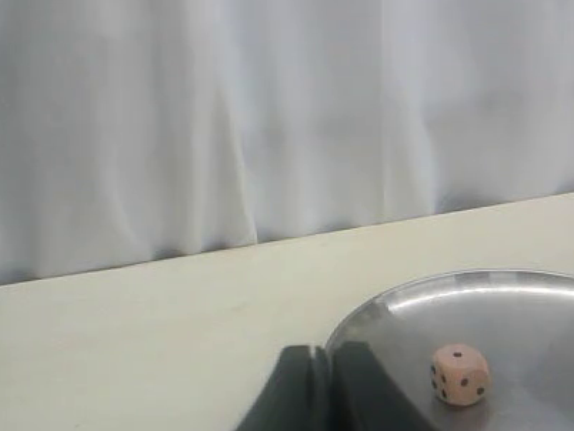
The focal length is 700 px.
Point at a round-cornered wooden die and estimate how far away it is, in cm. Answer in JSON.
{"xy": [461, 378], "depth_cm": 42.6}
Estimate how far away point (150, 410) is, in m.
0.469
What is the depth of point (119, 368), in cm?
51.8
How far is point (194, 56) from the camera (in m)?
0.599
